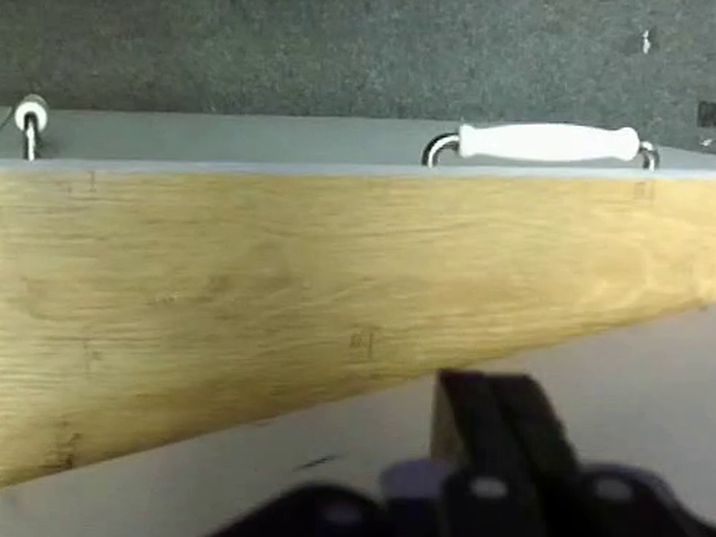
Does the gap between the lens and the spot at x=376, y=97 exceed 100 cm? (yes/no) yes
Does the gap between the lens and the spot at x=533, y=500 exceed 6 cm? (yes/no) yes
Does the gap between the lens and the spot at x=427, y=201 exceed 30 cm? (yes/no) yes
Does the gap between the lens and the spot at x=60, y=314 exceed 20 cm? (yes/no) yes
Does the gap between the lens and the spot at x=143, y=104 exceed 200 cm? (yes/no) no
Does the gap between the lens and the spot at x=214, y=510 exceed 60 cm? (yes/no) no
